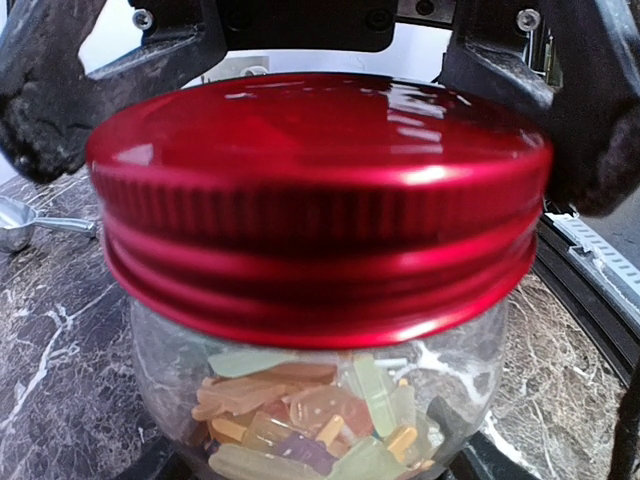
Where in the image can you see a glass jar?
(165, 380)

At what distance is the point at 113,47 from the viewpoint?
0.475m

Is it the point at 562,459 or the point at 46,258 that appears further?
the point at 46,258

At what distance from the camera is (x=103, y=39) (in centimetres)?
46.5

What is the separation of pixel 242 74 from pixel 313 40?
0.303 m

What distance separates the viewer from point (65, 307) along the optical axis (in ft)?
0.619

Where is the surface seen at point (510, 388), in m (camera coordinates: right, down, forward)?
(0.099, 0.074, 0.141)

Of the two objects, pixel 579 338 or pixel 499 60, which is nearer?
pixel 499 60

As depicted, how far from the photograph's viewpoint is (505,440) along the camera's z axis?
0.117 m

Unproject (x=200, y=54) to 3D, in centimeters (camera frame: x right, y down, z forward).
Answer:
(-2.9, -4.8, 7.6)

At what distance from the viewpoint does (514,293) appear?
0.206m

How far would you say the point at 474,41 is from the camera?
6.9cm

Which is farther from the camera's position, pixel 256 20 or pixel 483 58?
pixel 256 20

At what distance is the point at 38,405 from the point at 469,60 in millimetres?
224

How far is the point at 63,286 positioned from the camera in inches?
8.18

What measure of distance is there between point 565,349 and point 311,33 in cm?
20.7

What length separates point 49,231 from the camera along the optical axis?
0.917 feet

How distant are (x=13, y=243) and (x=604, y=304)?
0.493 m
